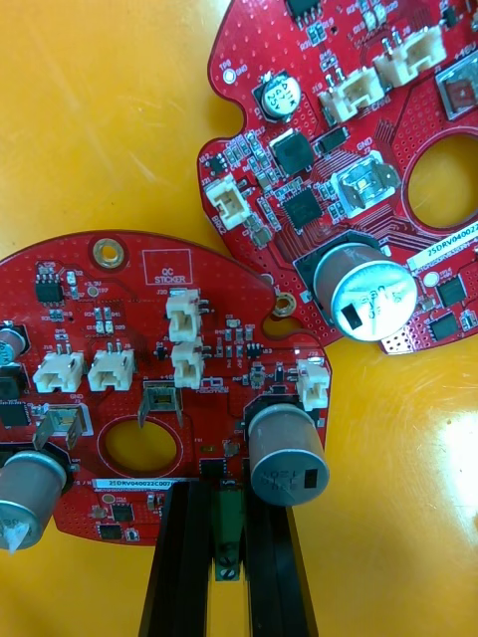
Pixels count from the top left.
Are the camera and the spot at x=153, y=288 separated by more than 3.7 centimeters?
Yes
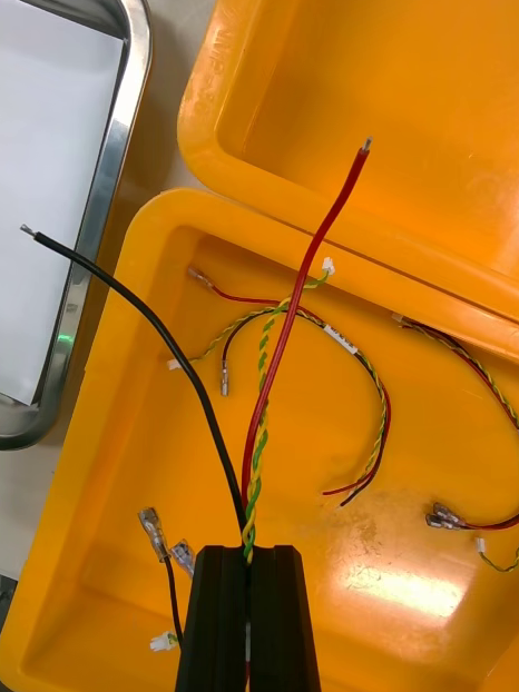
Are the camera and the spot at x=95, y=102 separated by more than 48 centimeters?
No
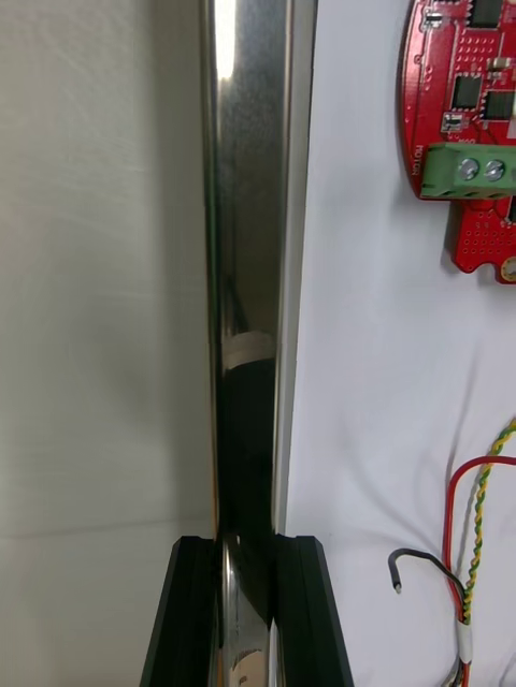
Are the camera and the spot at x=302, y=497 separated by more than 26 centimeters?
No
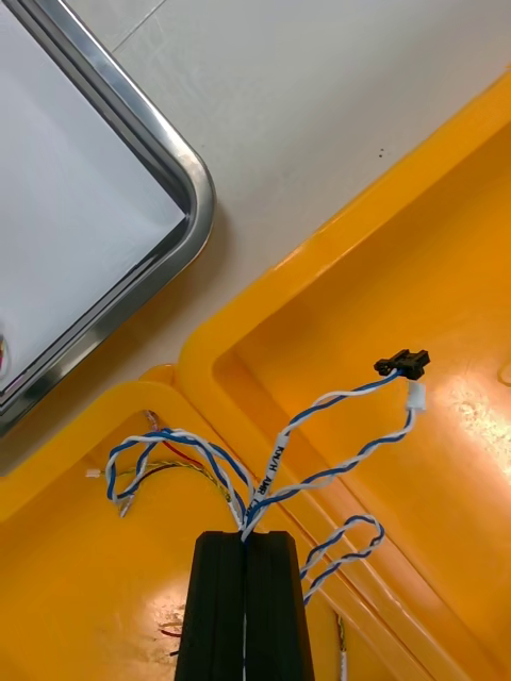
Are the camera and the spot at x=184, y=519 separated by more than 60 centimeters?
No
